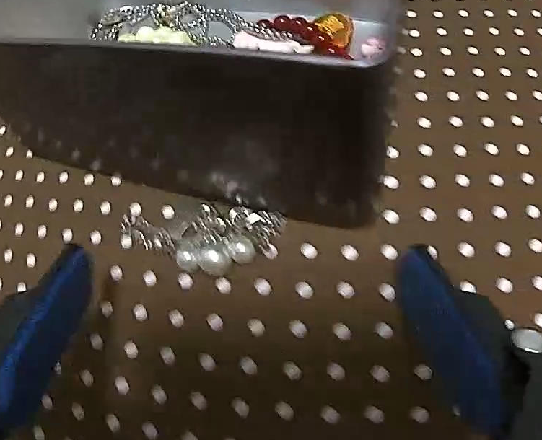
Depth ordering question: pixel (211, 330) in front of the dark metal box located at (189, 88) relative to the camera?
Nope

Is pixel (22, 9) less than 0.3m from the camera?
Yep

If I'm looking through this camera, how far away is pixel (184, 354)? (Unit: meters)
0.124

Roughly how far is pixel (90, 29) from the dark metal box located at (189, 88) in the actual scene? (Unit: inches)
4.9

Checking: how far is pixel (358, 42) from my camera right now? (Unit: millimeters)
161

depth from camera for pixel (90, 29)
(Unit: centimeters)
18.2

